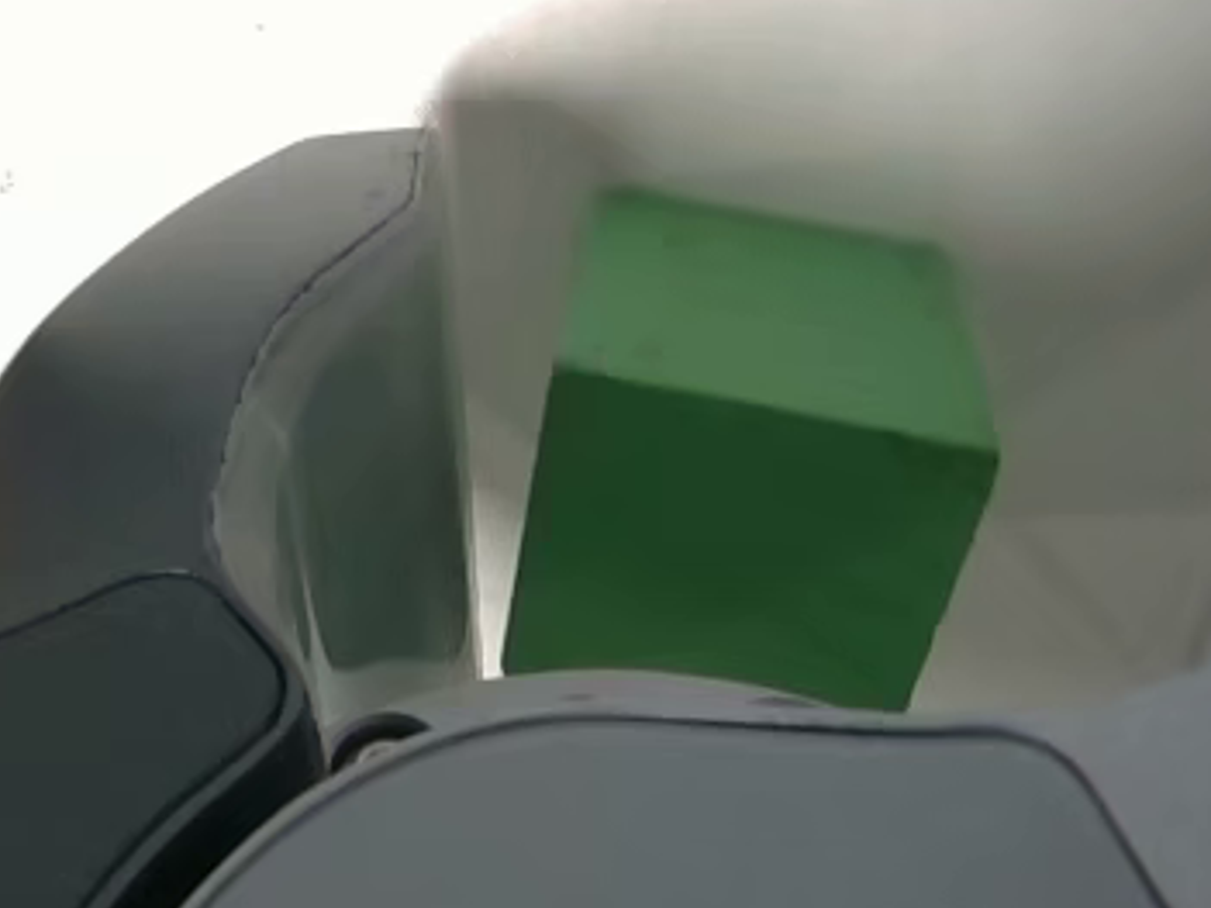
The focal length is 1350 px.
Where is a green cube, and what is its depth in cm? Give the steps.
Pixel: (753, 447)
Edge pixels: (542, 425), (979, 507)
Size in the image = sqrt((979 - 542)^2 + (507 - 425)^2) = 445 px
Real size ≈ 3.9 cm
Depth = focal length * real size / size in the image = 1350 * 3.9 / 445 = 11.8 cm
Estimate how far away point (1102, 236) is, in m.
0.145
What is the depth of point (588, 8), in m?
0.146
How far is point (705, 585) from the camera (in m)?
0.126
